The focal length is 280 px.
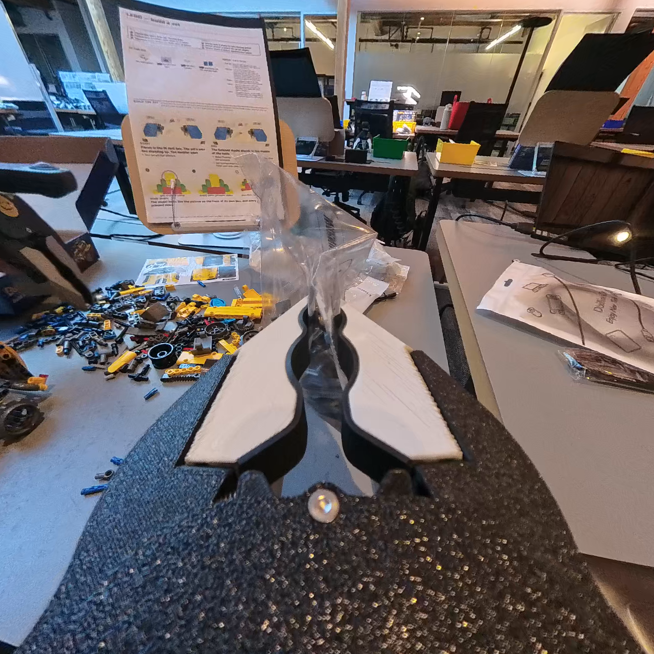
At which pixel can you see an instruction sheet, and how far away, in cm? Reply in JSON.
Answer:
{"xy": [199, 118], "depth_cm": 57.3}

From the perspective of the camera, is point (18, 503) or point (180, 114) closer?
point (18, 503)

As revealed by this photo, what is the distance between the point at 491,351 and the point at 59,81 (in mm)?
6945

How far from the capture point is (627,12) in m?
4.650

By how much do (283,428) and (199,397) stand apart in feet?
0.089

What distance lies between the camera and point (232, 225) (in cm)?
60.3

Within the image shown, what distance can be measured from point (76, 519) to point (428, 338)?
450 mm

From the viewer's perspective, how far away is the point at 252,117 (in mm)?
597

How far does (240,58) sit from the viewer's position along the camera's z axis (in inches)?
23.85

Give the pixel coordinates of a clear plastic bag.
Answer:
(310, 244)

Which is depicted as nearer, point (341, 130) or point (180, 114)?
point (180, 114)

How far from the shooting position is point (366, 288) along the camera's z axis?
1.662 feet

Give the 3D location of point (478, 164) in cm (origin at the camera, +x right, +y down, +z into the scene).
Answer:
(92.0, -98.8, 169.1)

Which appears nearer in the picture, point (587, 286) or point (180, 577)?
point (180, 577)

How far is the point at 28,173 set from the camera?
0.299 metres

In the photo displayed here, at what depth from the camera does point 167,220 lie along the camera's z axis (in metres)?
0.580

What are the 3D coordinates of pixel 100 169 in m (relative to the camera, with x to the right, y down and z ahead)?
(-0.497, -0.346, 0.610)

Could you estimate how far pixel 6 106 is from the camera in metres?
2.402

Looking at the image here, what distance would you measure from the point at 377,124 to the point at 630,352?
11.255 feet
